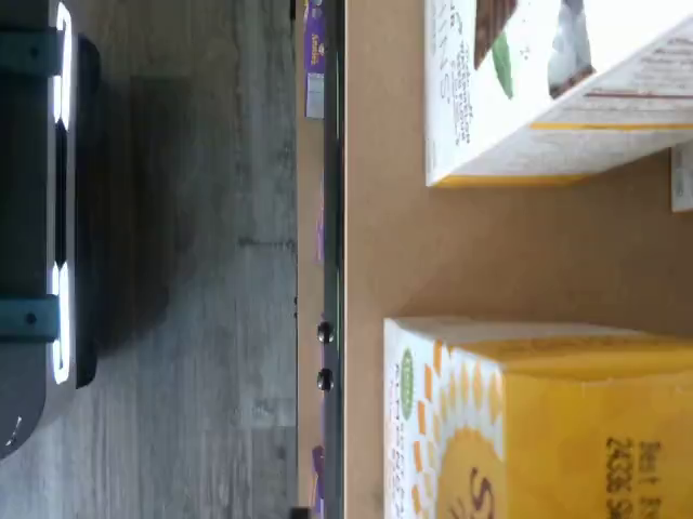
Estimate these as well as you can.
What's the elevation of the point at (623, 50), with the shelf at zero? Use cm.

approx. 14.1 centimetres

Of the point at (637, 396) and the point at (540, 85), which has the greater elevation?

the point at (637, 396)

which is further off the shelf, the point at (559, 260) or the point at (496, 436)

the point at (496, 436)

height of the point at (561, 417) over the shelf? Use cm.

approx. 13.6 centimetres

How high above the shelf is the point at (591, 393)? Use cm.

approx. 13.6 centimetres

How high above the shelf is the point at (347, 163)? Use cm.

approx. 0.0 centimetres

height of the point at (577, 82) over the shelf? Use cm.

approx. 12.5 centimetres

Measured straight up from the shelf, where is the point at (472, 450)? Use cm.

approx. 11.8 centimetres

